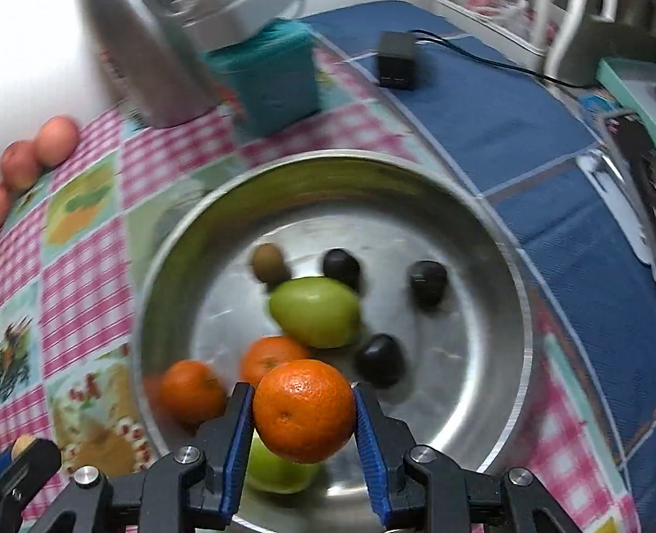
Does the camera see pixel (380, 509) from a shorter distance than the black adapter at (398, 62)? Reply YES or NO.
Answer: YES.
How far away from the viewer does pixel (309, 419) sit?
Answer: 0.094 m.
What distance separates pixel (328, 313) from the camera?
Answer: 0.164 m.
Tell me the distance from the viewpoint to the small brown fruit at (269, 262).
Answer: 0.199 m.
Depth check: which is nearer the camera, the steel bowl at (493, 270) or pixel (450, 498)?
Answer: Pixel (450, 498).
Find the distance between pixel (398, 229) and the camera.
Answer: 0.216 m.
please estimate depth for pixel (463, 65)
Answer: 0.304 m.
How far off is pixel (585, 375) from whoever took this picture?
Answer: 0.159 m.
